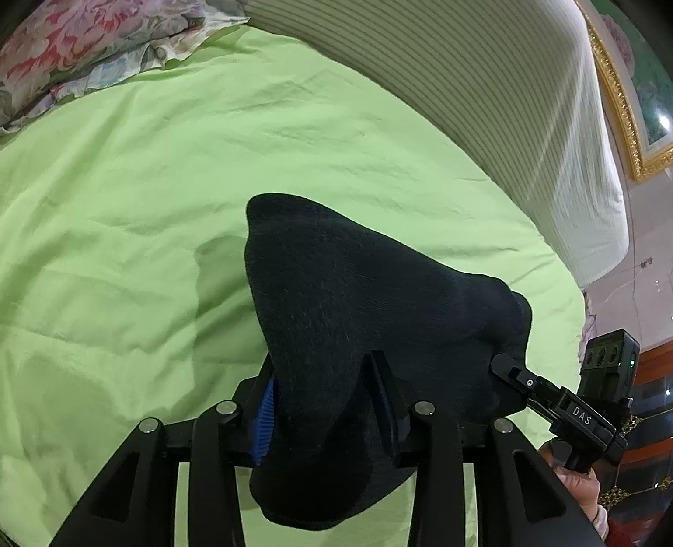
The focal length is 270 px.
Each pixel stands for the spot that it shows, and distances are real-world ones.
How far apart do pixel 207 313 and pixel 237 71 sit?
0.22 meters

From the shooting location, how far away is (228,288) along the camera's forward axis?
15.6 centimetres

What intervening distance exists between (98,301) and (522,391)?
0.958 ft

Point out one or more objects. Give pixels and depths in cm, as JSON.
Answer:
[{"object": "dark pants", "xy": [358, 326], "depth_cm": 11.8}, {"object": "green bed", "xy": [114, 211], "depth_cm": 12.0}]

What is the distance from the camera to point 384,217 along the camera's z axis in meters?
0.23

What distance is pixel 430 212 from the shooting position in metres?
0.27

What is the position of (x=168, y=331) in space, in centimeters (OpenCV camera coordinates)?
(-9.5, 3.2, 13.0)

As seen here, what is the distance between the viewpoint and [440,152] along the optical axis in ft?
0.96

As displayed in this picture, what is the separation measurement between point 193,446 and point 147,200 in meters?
0.15

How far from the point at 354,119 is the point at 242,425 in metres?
0.26

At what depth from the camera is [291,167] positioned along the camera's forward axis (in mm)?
191

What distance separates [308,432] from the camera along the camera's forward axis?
91 mm

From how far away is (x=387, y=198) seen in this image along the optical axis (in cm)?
23.2

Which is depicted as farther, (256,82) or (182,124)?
(256,82)

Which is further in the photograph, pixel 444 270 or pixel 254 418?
pixel 444 270

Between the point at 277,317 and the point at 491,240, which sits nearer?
the point at 277,317

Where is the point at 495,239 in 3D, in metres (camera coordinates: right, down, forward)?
(0.231, -0.051, 0.344)

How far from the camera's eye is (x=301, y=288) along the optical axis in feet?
0.35
